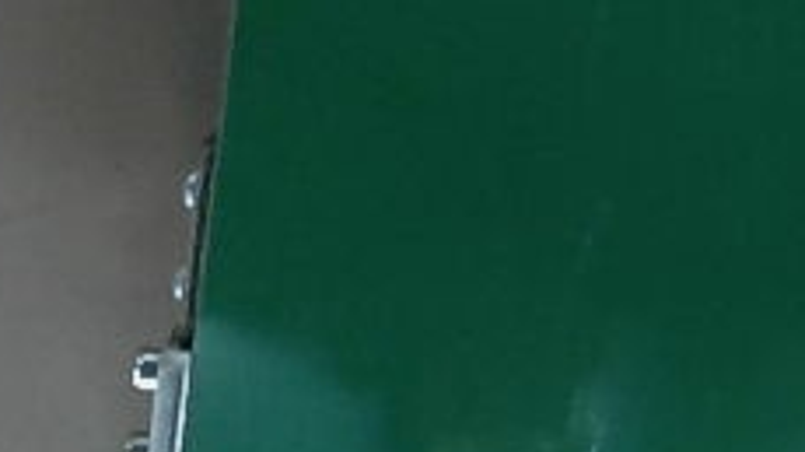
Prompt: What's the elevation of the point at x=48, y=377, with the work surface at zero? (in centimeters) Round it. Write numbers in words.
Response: zero centimetres

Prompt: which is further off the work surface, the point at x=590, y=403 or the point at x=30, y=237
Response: the point at x=590, y=403

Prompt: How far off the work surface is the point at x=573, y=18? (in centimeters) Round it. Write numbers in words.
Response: seven centimetres

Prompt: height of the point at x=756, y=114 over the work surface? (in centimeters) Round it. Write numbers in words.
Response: seven centimetres

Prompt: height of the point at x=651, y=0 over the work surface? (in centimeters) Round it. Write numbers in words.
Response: seven centimetres

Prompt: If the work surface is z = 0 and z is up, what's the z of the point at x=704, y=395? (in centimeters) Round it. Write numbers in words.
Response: seven centimetres

